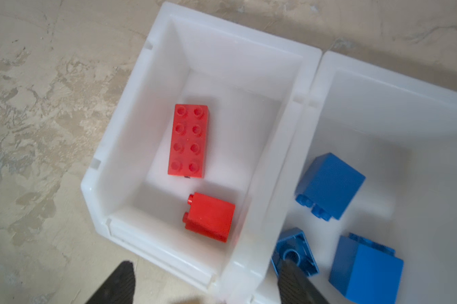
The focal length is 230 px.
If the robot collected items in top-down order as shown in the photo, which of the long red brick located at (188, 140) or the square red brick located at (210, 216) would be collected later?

the square red brick

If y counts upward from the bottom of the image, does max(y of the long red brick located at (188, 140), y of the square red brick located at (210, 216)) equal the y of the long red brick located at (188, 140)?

yes

